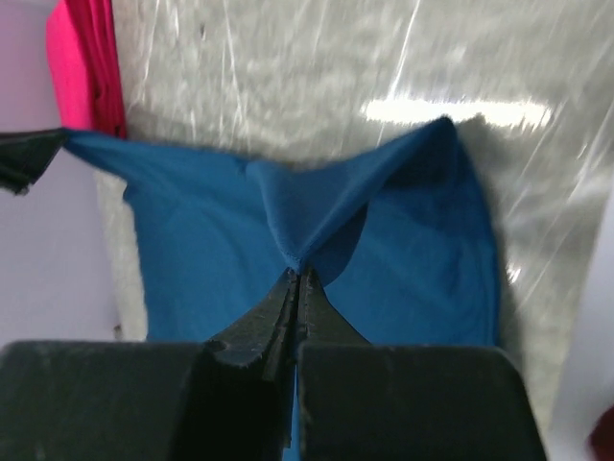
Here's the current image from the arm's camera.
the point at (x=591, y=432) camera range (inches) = 8
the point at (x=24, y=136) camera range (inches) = 20
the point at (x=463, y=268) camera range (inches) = 9
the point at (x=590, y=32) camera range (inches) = 6
